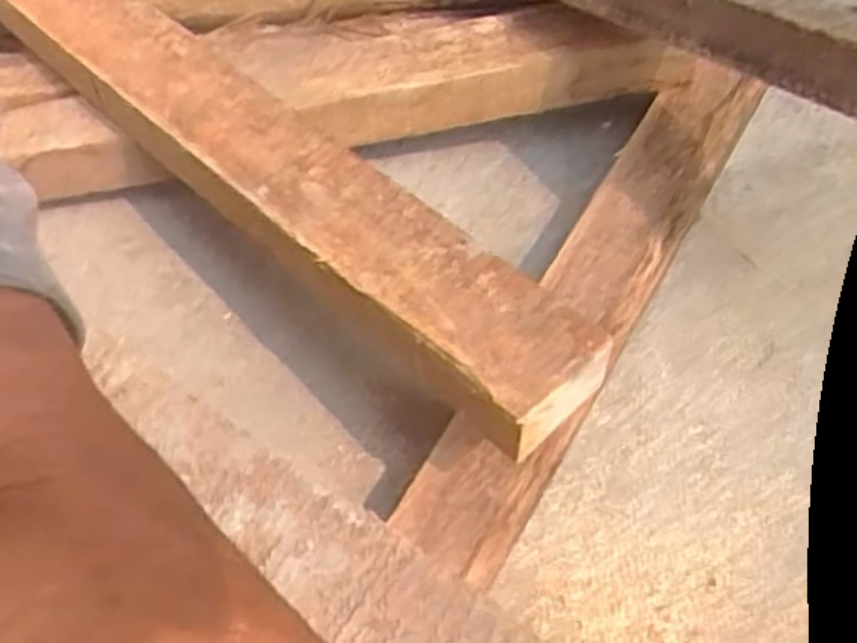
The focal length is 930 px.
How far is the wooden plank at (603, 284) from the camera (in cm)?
50.5
